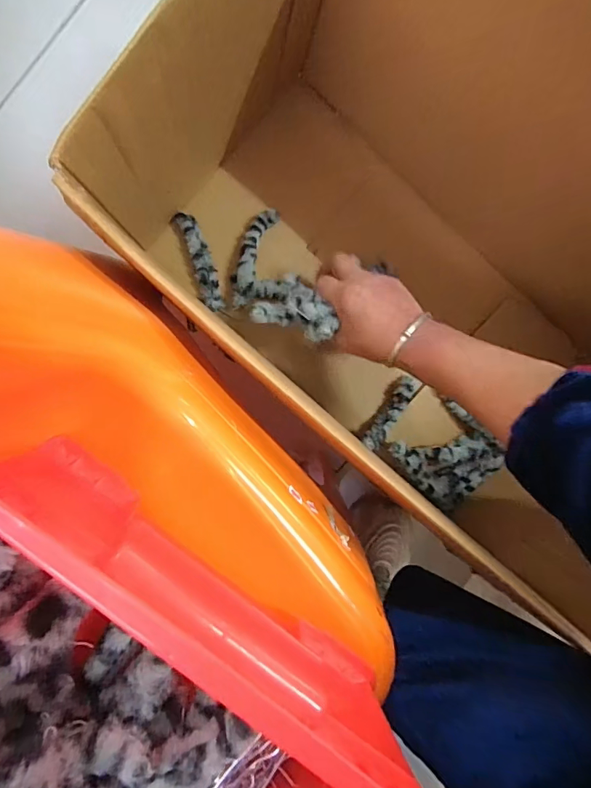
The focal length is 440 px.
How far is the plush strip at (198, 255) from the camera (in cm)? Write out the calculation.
Opposite edges: (180, 211), (217, 312)
Physical size ≈ 13.1 cm
Size in pixels = √((217 - 180)² + (312 - 211)²) = 108 px
Depth = focal length × physical size / size in pixels = 440 × 13.1 / 108 = 53.4 cm
